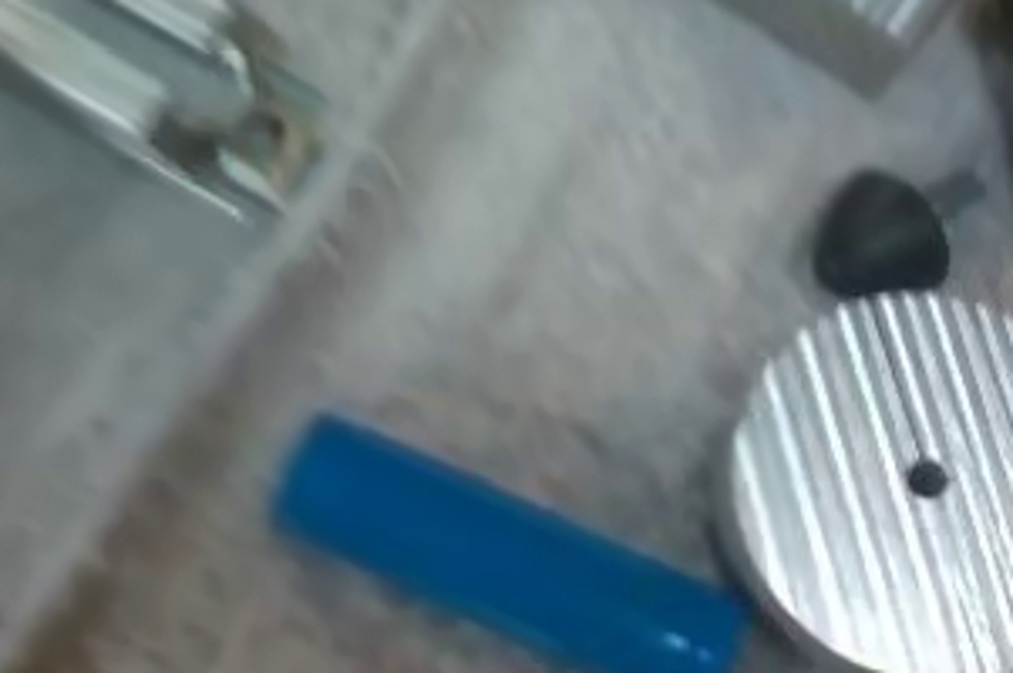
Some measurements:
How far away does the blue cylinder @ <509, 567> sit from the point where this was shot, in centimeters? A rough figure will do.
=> 26cm from the camera.
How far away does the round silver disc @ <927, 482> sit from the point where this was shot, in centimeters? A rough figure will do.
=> 25cm from the camera.
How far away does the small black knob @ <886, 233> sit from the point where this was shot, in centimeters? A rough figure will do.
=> 28cm from the camera.
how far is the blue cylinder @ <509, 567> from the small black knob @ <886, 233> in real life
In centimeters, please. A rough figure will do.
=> Looks like 7cm.
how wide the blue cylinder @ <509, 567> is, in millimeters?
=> Probably around 16mm.
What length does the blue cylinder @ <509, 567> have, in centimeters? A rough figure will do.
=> Roughly 6cm at its longest.
